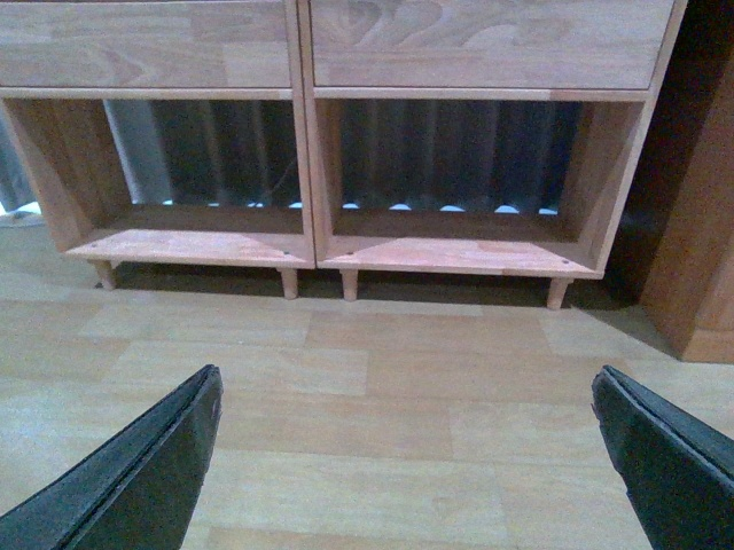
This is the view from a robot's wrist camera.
**Give the depth of point x=594, y=356 relative to the camera. I need it in cm. Roughly is fine. Write numbers in words.**
Ninety centimetres

**closer to camera: point x=395, y=50 or point x=64, y=213?**
Point x=395, y=50

**Work out how far point x=395, y=50 is from point x=516, y=448. I need it in cm. Roughly is fine. Write numbers in words.**
Sixty-eight centimetres

**Camera distance of point x=467, y=49? I need it in cm. Roughly is fine. Write numbers in words.**
Seventy-five centimetres

**For this image, determine the depth of point x=516, y=448. I need it in cm. Roughly is fine. Write numbers in words.**
Seventy-two centimetres

**what depth is point x=650, y=55 at
I need it in cm. Roughly is fine. Write numbers in words.**
Seventy-three centimetres

